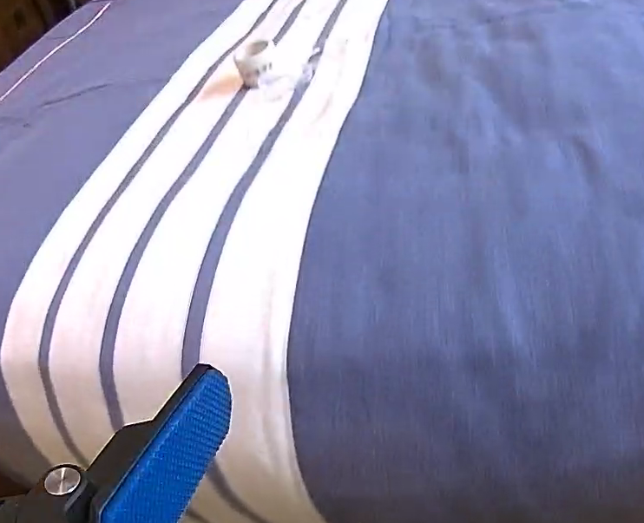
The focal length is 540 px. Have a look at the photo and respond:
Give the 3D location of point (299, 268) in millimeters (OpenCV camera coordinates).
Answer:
(-10, 3, 239)

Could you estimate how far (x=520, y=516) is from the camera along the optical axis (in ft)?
0.615

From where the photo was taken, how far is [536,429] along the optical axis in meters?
0.179

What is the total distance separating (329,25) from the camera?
449 millimetres

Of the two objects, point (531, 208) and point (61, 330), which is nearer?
point (531, 208)

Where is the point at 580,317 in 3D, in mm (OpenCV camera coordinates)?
(95, 22, 183)

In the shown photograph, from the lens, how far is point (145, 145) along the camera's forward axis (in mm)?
383

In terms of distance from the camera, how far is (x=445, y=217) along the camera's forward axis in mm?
231

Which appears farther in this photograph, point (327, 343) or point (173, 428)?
point (327, 343)

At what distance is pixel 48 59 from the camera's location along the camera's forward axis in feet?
2.373

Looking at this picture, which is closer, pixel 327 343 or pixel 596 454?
pixel 596 454

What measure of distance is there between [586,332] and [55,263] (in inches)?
11.81

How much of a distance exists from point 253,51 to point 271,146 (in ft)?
0.379

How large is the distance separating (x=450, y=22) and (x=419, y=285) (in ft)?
0.882

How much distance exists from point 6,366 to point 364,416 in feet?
0.746

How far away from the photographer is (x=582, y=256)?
0.196 meters

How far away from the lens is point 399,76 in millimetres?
337

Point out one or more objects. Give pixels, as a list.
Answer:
- clear wrapper [304, 74]
